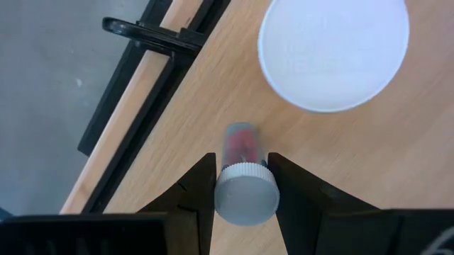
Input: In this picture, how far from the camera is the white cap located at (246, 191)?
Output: 0.083 m
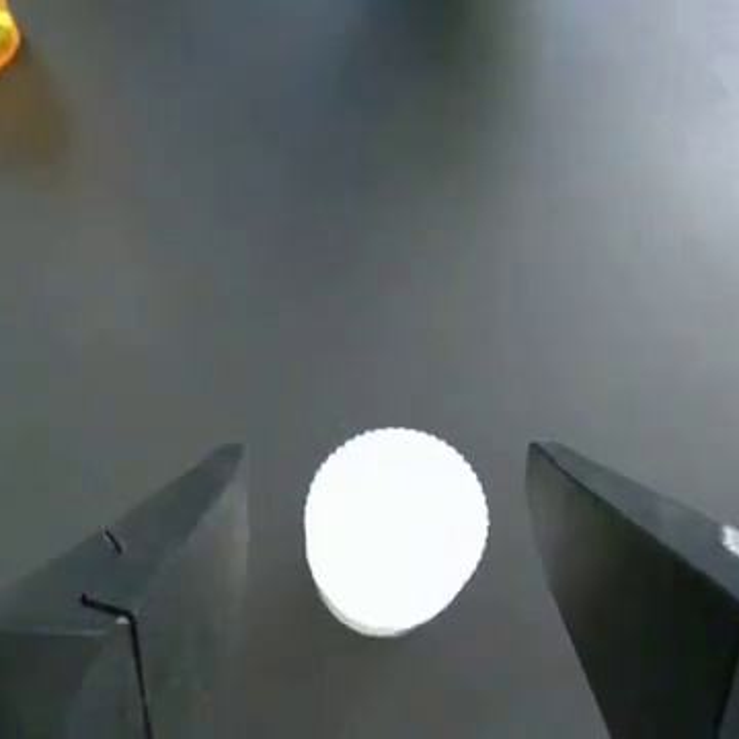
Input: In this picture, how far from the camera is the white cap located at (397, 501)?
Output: 0.118 m
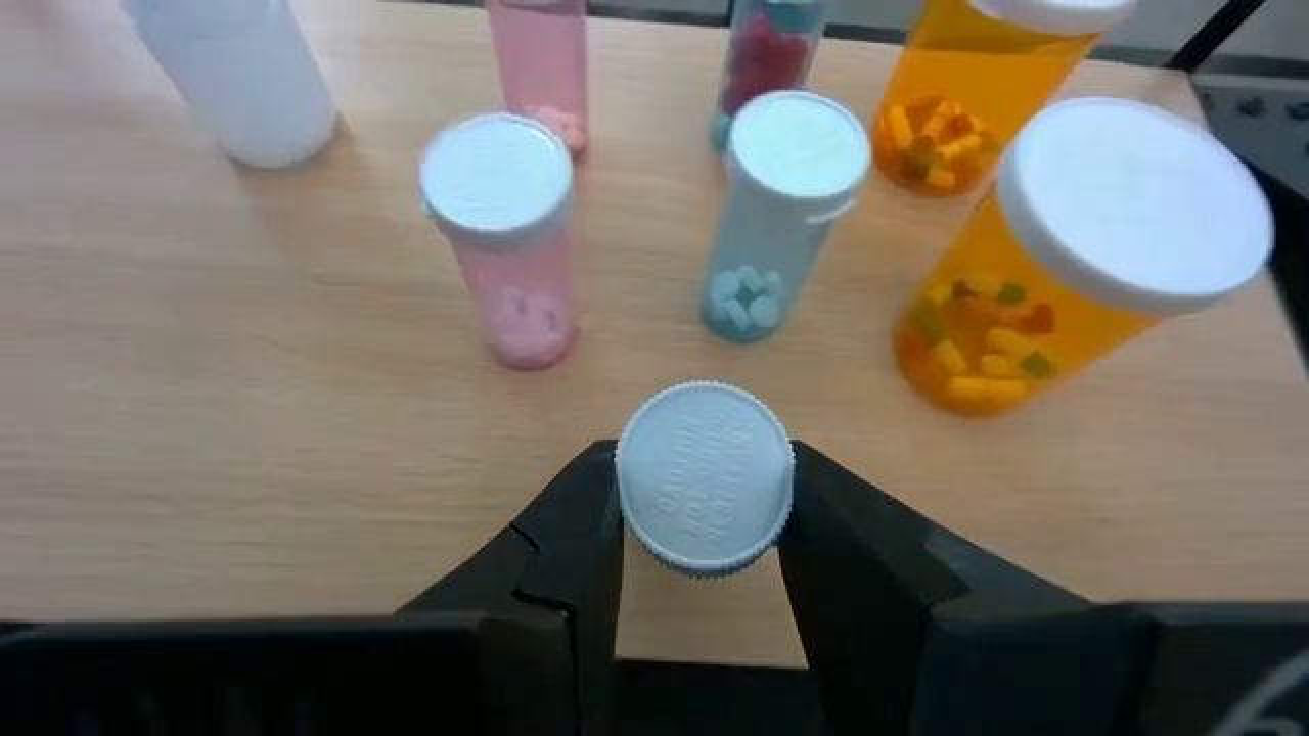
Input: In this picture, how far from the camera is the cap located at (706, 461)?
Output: 0.097 m
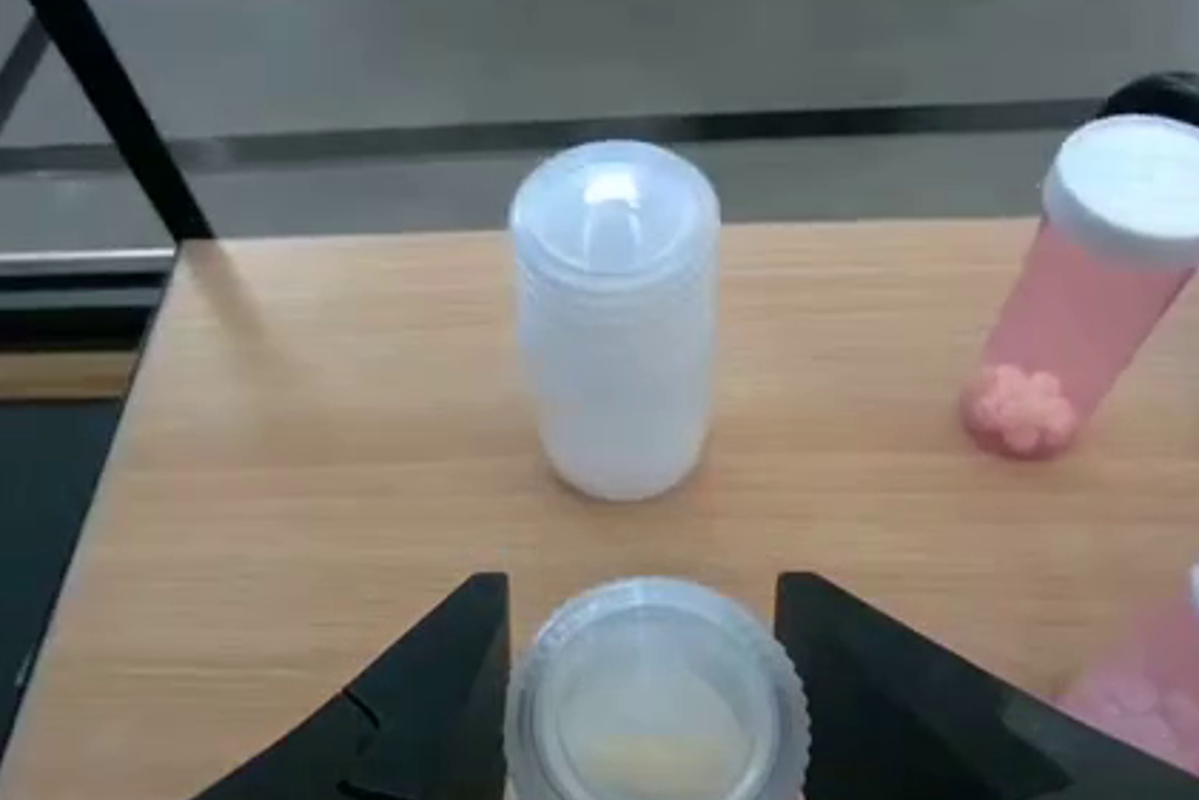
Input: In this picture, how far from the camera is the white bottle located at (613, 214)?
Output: 0.137 m
